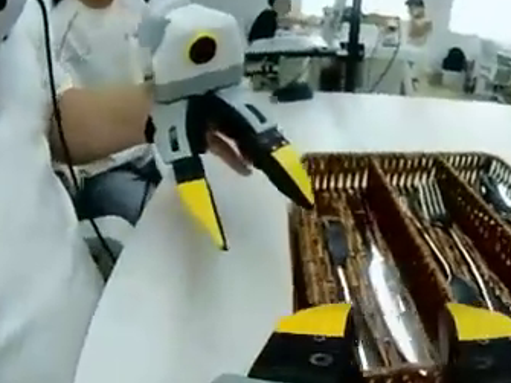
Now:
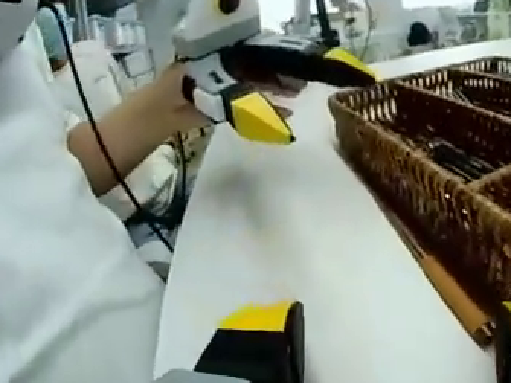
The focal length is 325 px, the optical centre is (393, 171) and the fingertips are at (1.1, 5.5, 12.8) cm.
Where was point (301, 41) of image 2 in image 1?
[265, 114]
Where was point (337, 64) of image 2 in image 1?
[278, 168]
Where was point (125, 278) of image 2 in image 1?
[70, 290]
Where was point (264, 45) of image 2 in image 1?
[231, 105]
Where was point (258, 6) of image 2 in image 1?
[238, 54]
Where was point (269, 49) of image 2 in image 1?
[233, 114]
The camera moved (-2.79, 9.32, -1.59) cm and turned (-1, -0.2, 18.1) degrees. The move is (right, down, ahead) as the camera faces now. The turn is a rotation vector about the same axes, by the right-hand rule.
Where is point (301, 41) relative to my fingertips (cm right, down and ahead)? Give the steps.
Match in image 1: (265, 114)
Lens distortion: too large to triangulate
Estimated depth ~ 23.9 cm
Right of the camera ~ -7.4 cm
Down from the camera ~ -10.4 cm
Offset = (right, down, depth) - fingertips = (-7.4, -10.4, 23.9) - (1.1, 5.5, 12.8) = (-8.5, -15.9, 11.1) cm
If I closed now, would that point be between the fingertips? no
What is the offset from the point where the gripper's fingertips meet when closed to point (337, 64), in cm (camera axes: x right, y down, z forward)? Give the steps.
Match in image 1: (278, 168)
Lens distortion: small
Without the rotation = (278, 168) rotated by (1, 0.2, -18.1) degrees = (283, 198)
Disparity in y = 198 - 64 = 134 px
Pixels from centre = 198 - 171 = 27 px
Depth = (focal length * move down - pixels from centre * move ahead) / disparity = (325 * 9.32 - 27 * (-1.59)) / 134 = (3029 - (-42.93)) / 134 = 3071.93 / 134 = 22.9 cm
Right of the camera ~ -4.1 cm
Down from the camera ~ -7.9 cm
Offset = (right, down, depth) - fingertips = (-4.1, -7.9, 22.9) - (1.1, 5.5, 12.8) = (-5.2, -13.4, 10.1) cm
If I closed now, would that point be between the fingertips? no
